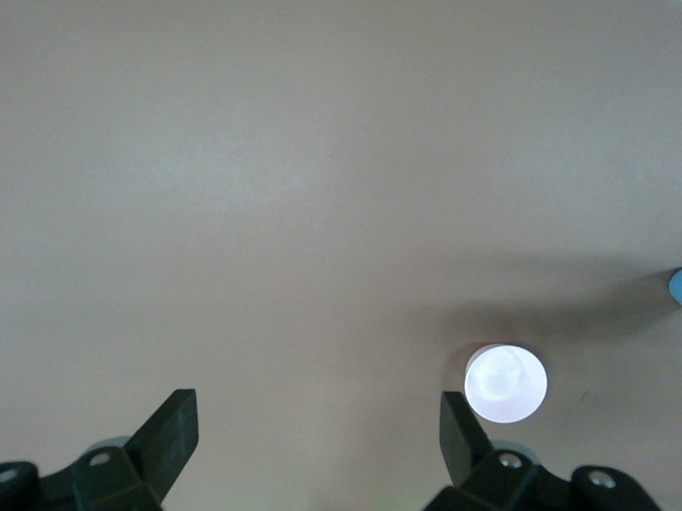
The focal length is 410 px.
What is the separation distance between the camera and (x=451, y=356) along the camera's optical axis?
0.64 m

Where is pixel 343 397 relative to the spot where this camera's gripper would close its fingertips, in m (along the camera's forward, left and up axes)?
(0.496, -0.009, -0.158)

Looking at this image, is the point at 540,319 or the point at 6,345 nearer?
the point at 540,319

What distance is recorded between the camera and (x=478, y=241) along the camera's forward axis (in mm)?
620

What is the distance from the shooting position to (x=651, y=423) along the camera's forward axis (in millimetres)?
639

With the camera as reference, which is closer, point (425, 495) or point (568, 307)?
point (568, 307)

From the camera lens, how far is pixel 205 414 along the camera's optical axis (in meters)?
0.68

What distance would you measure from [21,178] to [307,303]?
49.2 centimetres

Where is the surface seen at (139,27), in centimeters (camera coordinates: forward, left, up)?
(60.9, 30.5, 34.7)

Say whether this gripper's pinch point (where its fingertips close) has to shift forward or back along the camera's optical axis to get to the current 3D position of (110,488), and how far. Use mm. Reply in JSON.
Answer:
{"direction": "back", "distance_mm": 72}

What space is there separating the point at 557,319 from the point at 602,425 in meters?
0.19

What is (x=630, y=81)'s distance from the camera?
1.913 ft

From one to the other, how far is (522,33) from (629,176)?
0.26 meters

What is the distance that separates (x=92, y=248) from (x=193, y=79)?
0.31 m

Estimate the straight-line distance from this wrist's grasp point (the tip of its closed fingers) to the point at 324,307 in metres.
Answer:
0.48

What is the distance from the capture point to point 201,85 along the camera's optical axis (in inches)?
24.18

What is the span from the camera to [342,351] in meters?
0.65

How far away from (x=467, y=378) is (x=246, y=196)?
1.412 feet

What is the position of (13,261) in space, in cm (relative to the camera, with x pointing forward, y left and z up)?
(66.2, 53.5, -0.2)

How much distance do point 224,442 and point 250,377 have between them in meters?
0.12

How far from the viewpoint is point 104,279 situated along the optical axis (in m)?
0.66

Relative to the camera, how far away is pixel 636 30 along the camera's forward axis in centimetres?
57.5

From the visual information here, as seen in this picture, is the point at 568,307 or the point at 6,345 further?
the point at 6,345

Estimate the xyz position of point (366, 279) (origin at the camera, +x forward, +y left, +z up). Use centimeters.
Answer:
(63.6, -3.3, -3.0)

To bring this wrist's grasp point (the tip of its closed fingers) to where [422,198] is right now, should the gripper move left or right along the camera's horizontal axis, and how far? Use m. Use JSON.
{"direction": "right", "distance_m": 0.127}
